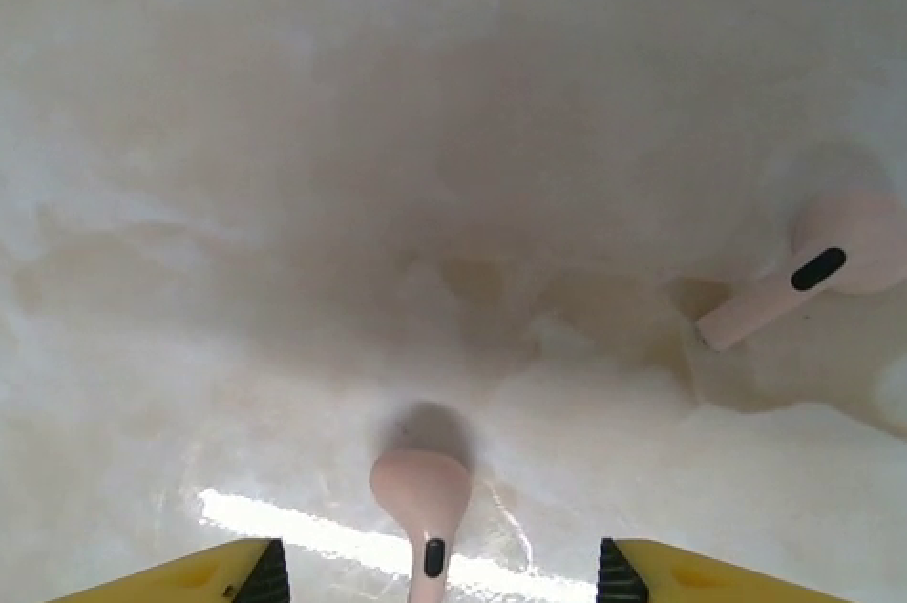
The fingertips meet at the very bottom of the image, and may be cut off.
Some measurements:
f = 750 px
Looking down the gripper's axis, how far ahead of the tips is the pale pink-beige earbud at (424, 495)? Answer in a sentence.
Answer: Projected onto the approach axis, the distance from the fingertips to the pale pink-beige earbud at (424, 495) comes to 27mm.
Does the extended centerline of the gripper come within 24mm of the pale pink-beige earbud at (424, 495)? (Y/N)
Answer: Y
